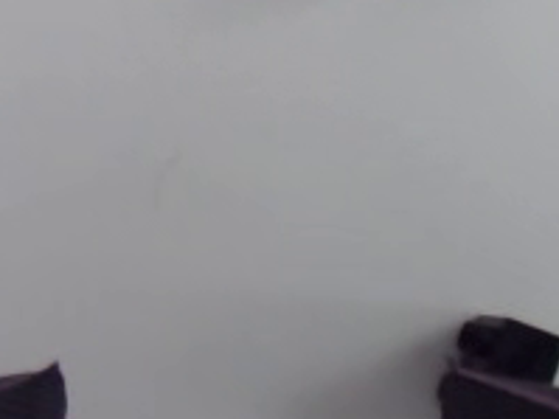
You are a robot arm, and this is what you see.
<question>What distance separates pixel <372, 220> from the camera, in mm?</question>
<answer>192 mm</answer>
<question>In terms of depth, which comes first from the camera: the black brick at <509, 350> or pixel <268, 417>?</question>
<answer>The black brick at <509, 350></answer>
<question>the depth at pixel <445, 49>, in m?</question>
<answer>0.198 m</answer>
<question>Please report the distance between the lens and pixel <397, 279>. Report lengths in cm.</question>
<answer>18.9 cm</answer>
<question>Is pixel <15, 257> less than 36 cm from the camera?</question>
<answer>Yes</answer>
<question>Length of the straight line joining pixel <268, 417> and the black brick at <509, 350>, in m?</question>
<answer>0.075 m</answer>
